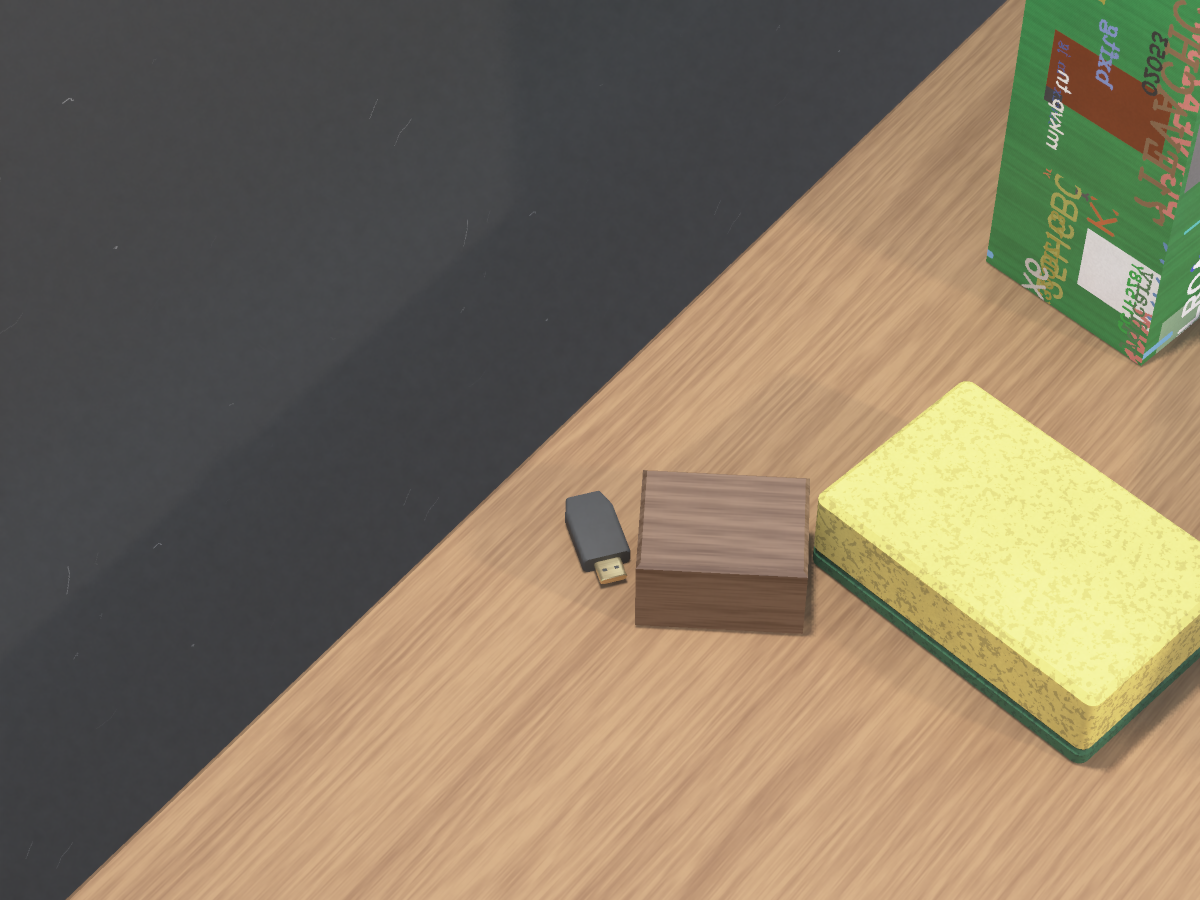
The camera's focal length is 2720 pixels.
Input: Tell me the distance from the viewpoint to the sponge @ (1017, 568).
Output: about 76.6 cm
Input: Tell me the distance from the viewpoint to the block @ (722, 551).
Output: about 77.2 cm
Input: Tell me the distance from the viewpoint to the plug @ (597, 536).
Output: about 80.5 cm
